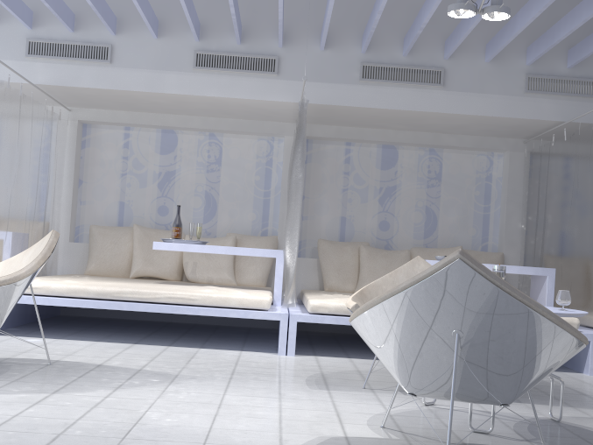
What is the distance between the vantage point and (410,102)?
659 cm

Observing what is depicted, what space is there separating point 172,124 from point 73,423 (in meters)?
4.90

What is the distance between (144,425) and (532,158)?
5328mm

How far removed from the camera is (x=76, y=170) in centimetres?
758

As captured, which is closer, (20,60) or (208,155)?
(20,60)

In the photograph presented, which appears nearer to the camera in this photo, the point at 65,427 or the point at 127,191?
the point at 65,427

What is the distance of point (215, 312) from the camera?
5.46m

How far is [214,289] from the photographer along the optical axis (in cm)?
576

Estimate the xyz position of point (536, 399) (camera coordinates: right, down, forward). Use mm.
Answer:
(1323, 978, 4263)

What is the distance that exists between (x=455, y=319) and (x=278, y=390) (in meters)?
1.60

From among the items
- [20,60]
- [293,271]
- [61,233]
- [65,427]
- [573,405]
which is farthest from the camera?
[61,233]

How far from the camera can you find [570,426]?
11.7ft

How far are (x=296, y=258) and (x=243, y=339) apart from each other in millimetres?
1114

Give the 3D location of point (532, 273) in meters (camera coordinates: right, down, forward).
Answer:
(1.92, 0.42, 6.32)

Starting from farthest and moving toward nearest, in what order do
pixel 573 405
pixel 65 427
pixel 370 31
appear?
pixel 370 31
pixel 573 405
pixel 65 427

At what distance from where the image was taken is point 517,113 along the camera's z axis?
661cm

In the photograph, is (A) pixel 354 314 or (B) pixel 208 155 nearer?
(A) pixel 354 314

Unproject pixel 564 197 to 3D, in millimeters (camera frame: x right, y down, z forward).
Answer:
(2224, -206, 6461)

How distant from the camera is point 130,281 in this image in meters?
6.58

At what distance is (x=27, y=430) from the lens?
9.18 ft

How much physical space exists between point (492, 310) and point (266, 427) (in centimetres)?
108

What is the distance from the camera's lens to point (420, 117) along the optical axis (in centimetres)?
687

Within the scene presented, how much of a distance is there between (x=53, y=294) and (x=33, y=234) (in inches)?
56.4
